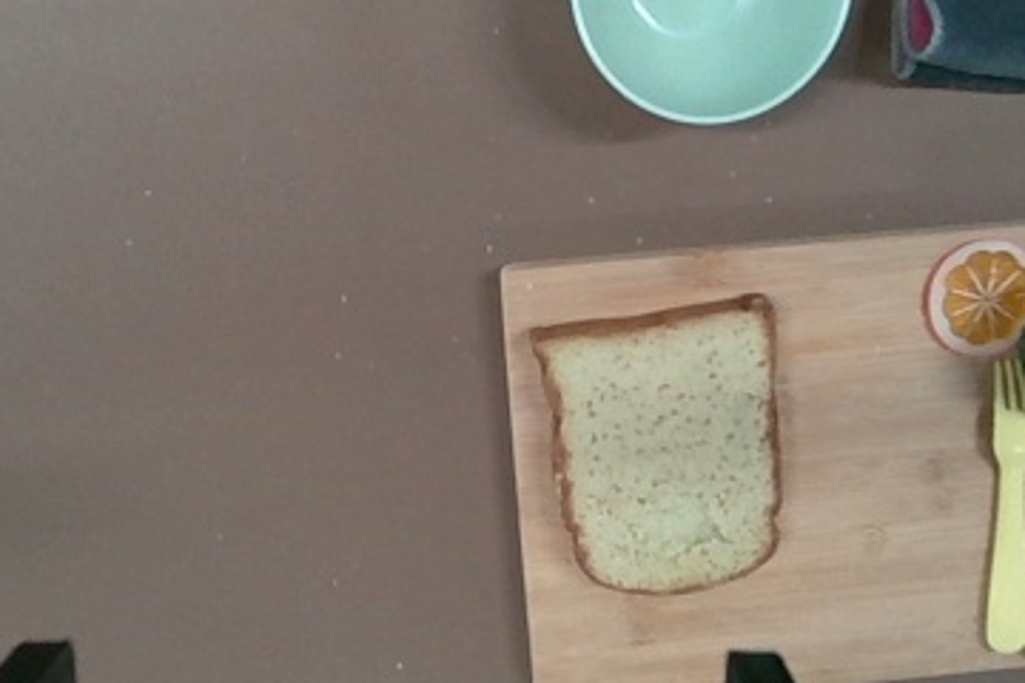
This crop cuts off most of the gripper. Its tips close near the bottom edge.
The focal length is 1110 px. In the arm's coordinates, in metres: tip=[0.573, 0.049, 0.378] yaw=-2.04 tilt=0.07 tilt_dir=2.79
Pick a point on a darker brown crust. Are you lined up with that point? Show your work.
Darker brown crust: pixel (755, 305)
Going straight down, the gripper lands at: (446, 255)
Gap right in the image ≈ 0.149 m
Gap up in the image ≈ -0.023 m
Image right, in the arm's axes = (cos(yaw), sin(yaw)) = (cos(-2.04), sin(-2.04)) = (-0.452, -0.892)
Image up, in the arm's axes = (-sin(yaw), cos(yaw)) = (0.892, -0.452)
Move = gap right × image right + gap up × image up = 0.149 × (-0.452, -0.892) + (-0.023) × (0.892, -0.452) = (-0.088, -0.123) m
Target = tip + move = (0.573, 0.049) + (-0.088, -0.123) = (0.485, -0.074) m
Distance to move = √((-0.088)² + (-0.123)²) = 0.151 m
Lined up (within 0.02 m)? 0.151 ≥ 0.02, so no
